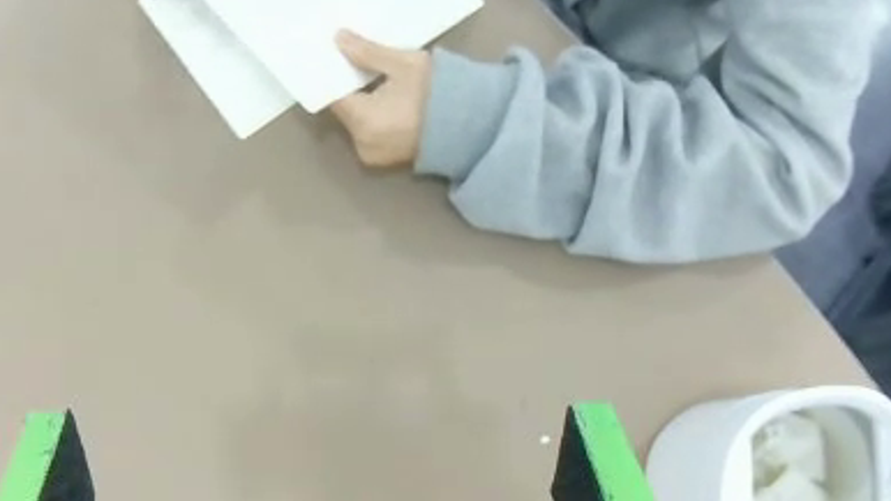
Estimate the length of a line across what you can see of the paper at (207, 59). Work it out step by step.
True span ≈ 4.2 cm
Edges: (190, 73), (235, 37)
Span in pixels = √((235 - 190)² + (73 - 37)²) = 58 px
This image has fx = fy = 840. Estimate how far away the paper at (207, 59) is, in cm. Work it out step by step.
Depth = focal length × true span / span in pixels = 840 × 4.2 / 58 = 60.8 cm
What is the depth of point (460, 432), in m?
0.54
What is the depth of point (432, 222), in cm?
56.7
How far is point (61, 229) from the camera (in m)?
0.56
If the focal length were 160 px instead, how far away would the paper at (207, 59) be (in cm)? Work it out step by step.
Depth = focal length × true span / span in pixels = 160 × 4.2 / 58 = 11.6 cm
